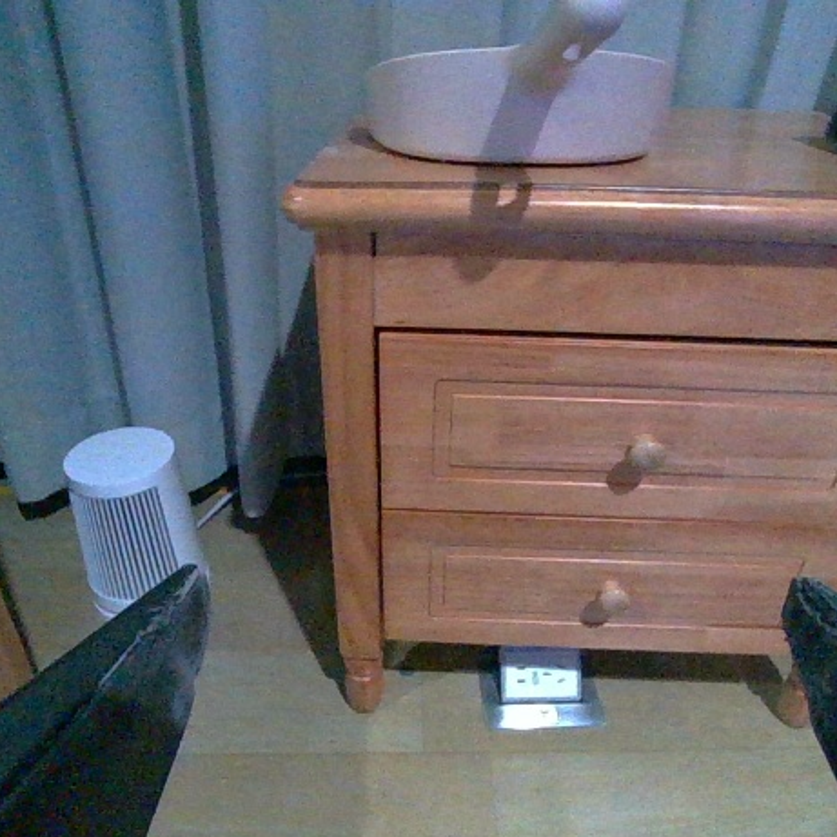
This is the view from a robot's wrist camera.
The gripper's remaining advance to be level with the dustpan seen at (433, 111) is 16.7 in.
